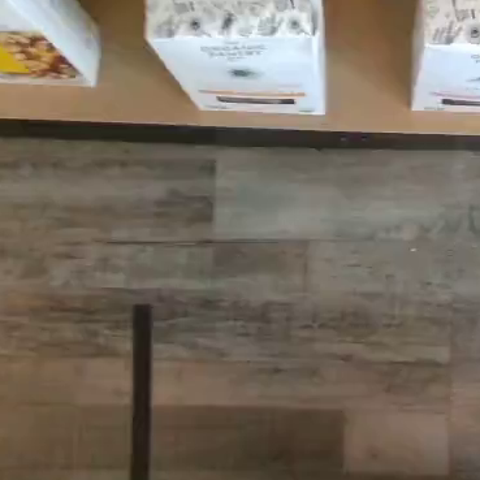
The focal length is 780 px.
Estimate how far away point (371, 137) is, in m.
0.768
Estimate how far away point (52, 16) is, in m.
0.633
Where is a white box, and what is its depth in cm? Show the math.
Position in the image: (238, 39)
Opposite edges: (151, 44), (323, 44)
Apparent span = 323 - 151 = 172 px
True span ≈ 12.5 cm
Depth = focal length × true span / apparent span = 780 × 12.5 / 172 = 56.7 cm
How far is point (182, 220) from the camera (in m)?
0.813
